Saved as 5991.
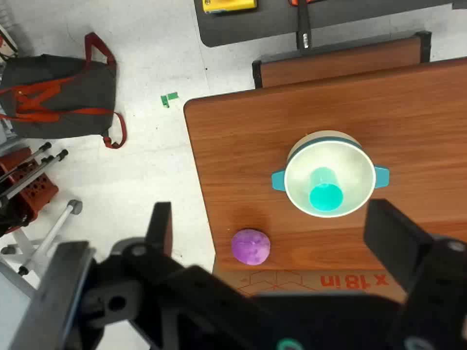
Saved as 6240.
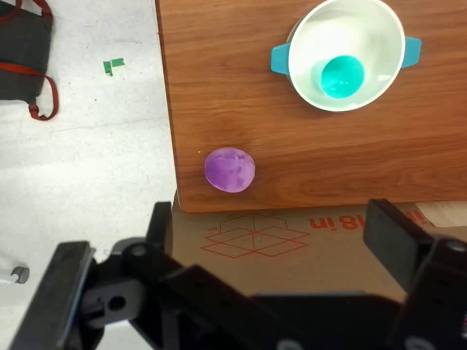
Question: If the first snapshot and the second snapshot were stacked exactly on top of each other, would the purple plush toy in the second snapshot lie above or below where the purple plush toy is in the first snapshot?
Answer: Above.

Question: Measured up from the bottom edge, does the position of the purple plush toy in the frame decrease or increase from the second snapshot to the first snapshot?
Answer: Decrease.

